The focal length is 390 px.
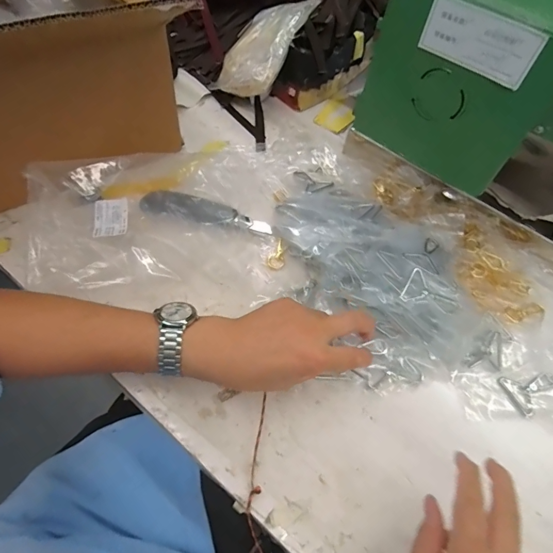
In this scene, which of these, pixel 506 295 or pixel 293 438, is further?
pixel 506 295

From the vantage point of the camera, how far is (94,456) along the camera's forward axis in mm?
441

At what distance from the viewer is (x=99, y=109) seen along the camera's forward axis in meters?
0.51

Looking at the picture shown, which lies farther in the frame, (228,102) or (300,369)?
(228,102)

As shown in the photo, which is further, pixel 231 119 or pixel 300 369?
pixel 231 119

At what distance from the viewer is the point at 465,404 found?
1.437 feet

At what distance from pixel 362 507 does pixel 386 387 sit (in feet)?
0.41

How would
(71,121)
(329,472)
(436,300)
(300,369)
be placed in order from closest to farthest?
(300,369) < (329,472) < (436,300) < (71,121)

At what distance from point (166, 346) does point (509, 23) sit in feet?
1.24

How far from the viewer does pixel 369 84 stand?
385mm

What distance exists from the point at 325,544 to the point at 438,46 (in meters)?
0.45

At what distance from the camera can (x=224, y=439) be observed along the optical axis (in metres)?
0.40

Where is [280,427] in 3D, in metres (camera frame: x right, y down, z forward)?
(0.004, 0.159, 0.413)

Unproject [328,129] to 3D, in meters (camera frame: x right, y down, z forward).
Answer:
(0.088, -0.251, 0.669)

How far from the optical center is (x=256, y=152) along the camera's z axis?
2.042 feet

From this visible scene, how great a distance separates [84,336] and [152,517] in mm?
211

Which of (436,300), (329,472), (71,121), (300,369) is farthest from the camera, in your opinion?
(71,121)

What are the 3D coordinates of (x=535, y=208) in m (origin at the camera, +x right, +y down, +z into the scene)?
(0.353, -0.092, 0.535)

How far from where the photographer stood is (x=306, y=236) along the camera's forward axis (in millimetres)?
498

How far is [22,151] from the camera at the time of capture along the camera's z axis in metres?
0.51

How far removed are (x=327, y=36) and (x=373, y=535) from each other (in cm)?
71.4

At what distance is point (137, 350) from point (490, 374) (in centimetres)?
40.0

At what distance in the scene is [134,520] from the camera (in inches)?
16.03
